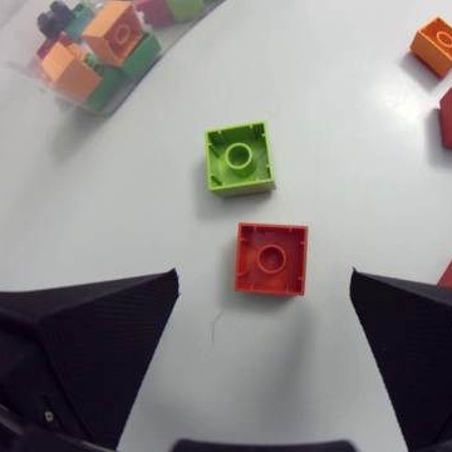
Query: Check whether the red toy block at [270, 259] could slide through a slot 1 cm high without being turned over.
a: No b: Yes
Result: a
